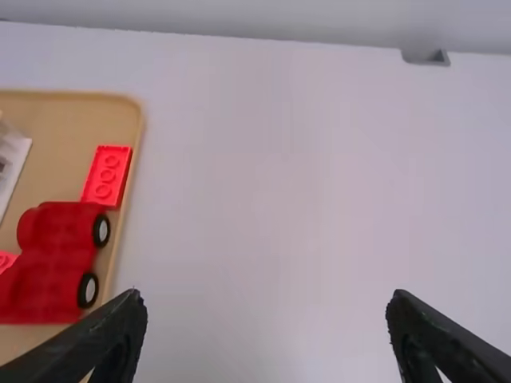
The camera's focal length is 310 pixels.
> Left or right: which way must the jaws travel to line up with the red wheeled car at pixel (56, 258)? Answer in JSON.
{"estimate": "left"}
